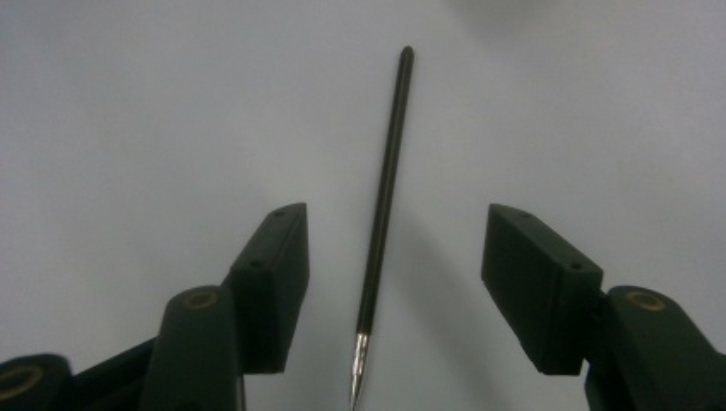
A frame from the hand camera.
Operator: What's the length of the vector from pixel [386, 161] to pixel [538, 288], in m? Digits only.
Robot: 0.087
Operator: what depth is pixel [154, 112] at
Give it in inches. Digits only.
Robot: 6.2
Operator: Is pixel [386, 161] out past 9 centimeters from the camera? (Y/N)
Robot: Y.
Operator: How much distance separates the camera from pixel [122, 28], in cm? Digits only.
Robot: 16.4
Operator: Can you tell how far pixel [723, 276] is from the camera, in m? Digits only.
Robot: 0.144
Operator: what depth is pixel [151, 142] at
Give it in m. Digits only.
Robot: 0.156
